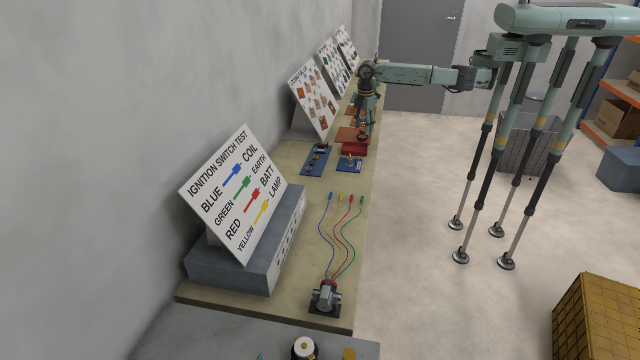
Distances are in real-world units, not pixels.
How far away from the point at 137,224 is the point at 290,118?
1.065 m

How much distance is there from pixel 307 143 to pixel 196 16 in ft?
2.440

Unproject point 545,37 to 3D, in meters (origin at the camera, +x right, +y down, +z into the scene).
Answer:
(0.849, -0.537, 1.210)

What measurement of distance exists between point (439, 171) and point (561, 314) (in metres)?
1.419

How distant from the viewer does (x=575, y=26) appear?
115.5 centimetres

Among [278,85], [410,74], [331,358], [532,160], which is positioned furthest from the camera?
[532,160]

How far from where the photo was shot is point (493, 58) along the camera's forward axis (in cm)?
136.5

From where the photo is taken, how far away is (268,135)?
1.327 meters

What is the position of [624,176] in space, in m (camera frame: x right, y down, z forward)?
(2.257, -0.026, 2.381)

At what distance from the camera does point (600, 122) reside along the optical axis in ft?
10.392

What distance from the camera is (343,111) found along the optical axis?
5.688ft

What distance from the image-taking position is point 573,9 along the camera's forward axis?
3.896 ft

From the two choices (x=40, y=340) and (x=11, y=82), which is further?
(x=40, y=340)

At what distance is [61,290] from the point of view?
501 mm

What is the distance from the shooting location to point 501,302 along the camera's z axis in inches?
66.35

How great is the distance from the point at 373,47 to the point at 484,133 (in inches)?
83.44

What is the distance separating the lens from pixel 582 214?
2.262m

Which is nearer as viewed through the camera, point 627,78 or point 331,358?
point 331,358

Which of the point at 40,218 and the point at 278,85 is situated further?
the point at 278,85

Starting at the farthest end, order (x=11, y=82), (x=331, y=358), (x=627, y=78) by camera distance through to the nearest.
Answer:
(x=627, y=78), (x=331, y=358), (x=11, y=82)

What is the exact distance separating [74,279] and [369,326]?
136.0cm

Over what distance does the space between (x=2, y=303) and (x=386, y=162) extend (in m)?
2.674

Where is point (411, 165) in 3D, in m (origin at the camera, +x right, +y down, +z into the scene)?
(0.806, -0.128, 2.829)
